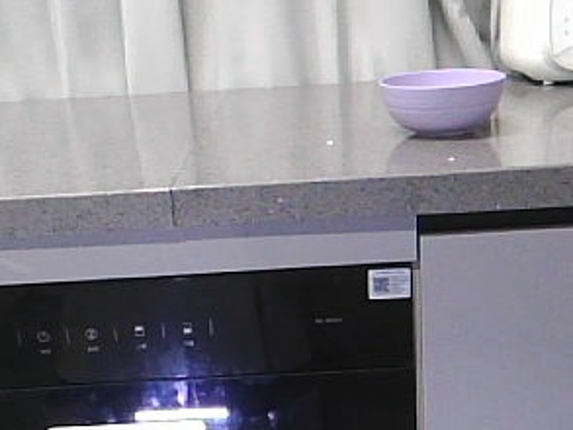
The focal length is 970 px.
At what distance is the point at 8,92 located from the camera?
1543 millimetres

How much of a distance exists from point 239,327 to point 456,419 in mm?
238

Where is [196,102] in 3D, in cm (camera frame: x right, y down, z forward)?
(-12.8, -16.0, 141.0)

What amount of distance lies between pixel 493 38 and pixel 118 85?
1.904 ft

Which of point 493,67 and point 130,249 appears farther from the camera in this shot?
point 493,67

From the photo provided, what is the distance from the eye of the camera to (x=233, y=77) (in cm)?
153.4

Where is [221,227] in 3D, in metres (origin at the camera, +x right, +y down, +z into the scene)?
(-0.061, 0.012, 0.922)

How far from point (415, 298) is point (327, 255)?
0.096m

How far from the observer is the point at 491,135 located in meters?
1.038

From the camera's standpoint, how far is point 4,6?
1.510 meters

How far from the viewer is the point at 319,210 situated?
905 mm

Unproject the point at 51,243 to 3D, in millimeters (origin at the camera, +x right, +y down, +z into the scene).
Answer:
(-222, 27, 929)

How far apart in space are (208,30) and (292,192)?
68.6 centimetres

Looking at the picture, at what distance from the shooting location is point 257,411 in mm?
982

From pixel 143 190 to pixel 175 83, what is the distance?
644 millimetres

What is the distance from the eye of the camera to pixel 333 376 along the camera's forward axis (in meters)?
0.969

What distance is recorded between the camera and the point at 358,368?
38.06 inches

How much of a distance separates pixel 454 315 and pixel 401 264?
0.073 metres

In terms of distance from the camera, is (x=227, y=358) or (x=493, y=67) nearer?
(x=227, y=358)

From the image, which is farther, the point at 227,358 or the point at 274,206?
the point at 227,358

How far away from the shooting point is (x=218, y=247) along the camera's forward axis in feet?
3.052

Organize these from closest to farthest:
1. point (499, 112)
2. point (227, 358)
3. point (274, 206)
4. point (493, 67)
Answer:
point (274, 206) < point (227, 358) < point (499, 112) < point (493, 67)

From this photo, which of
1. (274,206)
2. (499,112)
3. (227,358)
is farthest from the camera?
(499,112)
